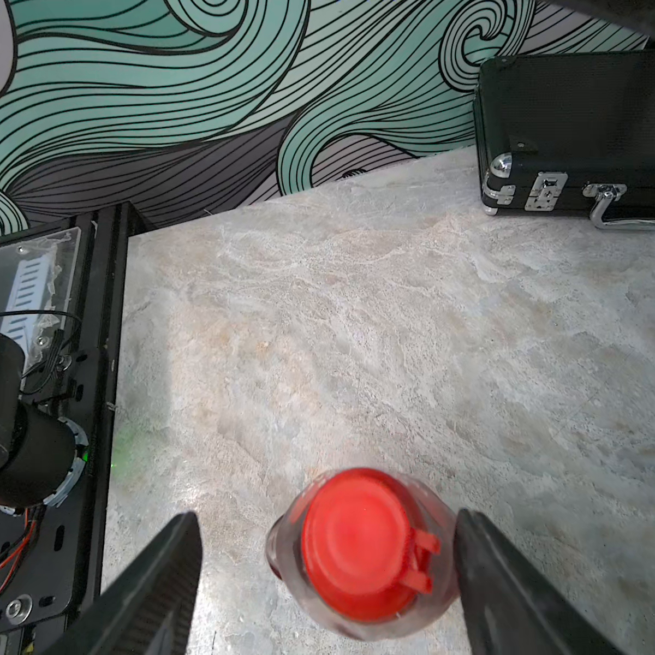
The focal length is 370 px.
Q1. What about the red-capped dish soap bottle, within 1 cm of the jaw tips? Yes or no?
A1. no

